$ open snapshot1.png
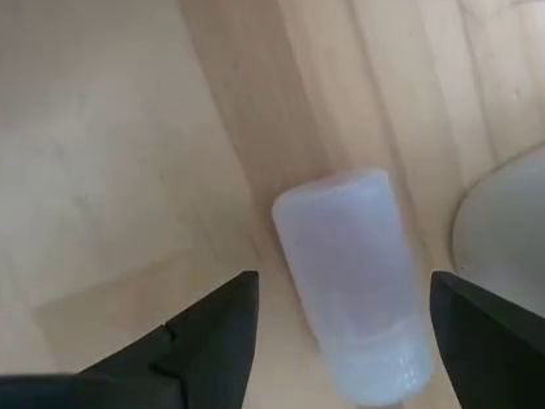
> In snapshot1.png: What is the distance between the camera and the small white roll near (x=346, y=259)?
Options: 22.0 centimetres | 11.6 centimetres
11.6 centimetres
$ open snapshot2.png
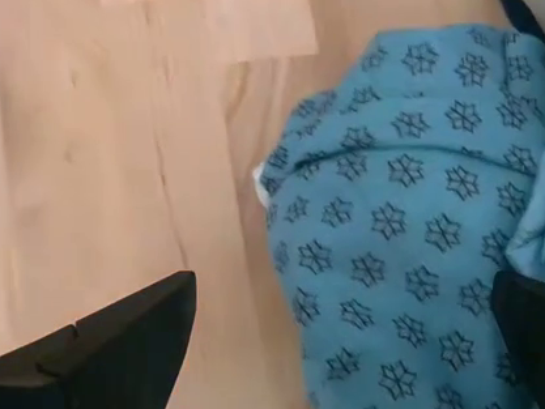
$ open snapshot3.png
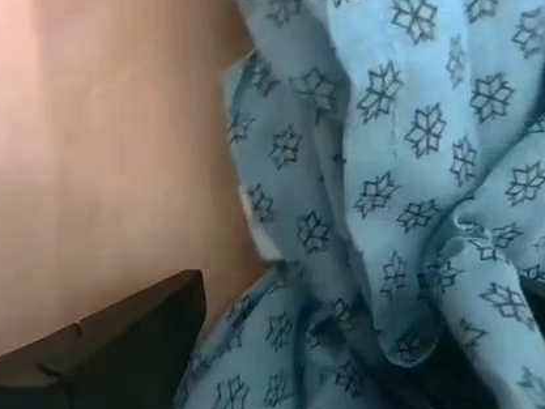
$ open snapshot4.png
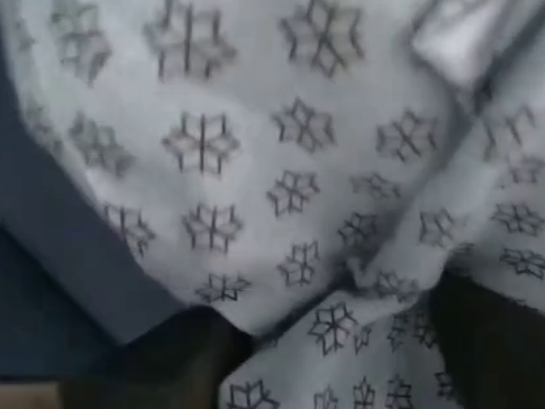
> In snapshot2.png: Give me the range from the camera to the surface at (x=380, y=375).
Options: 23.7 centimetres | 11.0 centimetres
11.0 centimetres
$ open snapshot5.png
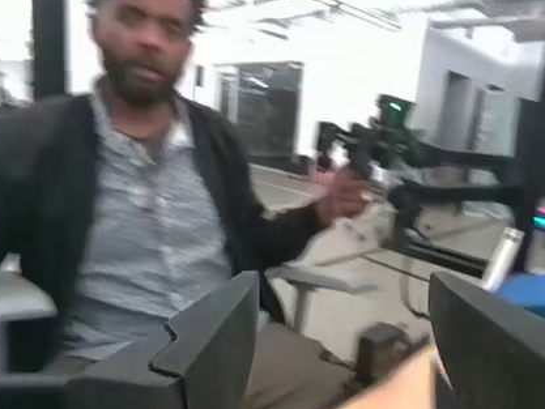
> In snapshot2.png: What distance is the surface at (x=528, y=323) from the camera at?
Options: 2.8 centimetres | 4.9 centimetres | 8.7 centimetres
8.7 centimetres
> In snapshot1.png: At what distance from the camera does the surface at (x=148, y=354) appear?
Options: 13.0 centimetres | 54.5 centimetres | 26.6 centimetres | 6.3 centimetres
6.3 centimetres
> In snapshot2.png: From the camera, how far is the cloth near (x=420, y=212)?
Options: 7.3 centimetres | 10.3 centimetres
10.3 centimetres
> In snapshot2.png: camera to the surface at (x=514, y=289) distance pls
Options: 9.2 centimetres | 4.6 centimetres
9.2 centimetres
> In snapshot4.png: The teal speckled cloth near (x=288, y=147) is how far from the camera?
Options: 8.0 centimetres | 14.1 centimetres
8.0 centimetres
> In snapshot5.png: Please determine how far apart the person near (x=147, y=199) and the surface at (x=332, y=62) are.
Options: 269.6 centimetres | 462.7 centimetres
462.7 centimetres
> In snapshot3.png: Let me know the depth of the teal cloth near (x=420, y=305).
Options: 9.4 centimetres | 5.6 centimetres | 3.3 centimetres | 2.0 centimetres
9.4 centimetres
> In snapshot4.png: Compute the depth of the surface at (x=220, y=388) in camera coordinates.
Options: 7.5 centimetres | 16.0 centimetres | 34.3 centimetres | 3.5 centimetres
7.5 centimetres
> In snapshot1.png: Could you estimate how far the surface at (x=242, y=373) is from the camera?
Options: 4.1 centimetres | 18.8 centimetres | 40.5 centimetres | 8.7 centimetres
8.7 centimetres
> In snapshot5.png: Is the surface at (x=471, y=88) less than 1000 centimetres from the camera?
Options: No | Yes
Yes
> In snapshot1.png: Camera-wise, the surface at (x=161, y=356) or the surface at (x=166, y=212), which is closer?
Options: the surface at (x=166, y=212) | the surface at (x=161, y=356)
the surface at (x=161, y=356)
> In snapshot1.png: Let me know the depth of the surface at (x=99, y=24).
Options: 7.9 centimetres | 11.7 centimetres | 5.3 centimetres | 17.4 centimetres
11.7 centimetres
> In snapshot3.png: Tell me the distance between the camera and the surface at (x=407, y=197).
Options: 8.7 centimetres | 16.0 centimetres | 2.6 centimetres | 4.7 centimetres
8.7 centimetres
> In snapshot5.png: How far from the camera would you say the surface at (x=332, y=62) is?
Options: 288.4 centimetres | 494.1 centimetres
494.1 centimetres
